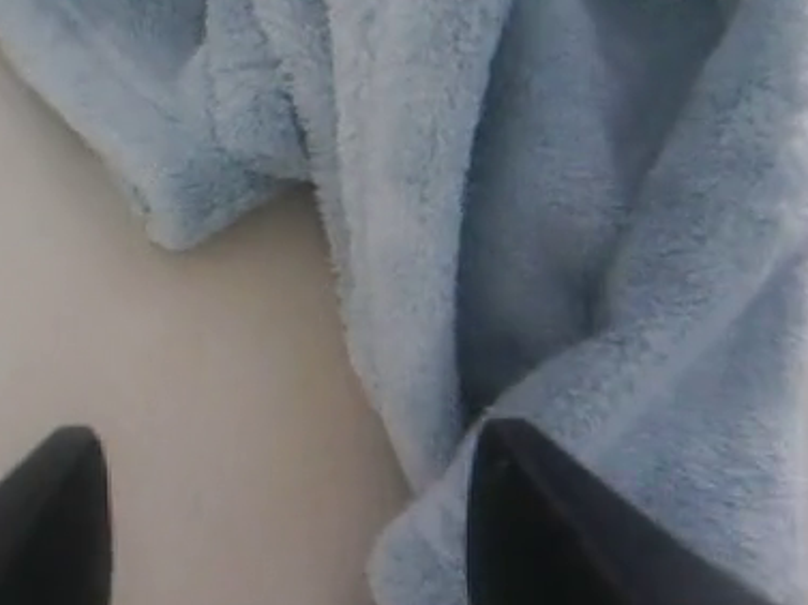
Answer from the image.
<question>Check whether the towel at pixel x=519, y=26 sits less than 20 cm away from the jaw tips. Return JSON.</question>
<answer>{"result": true}</answer>
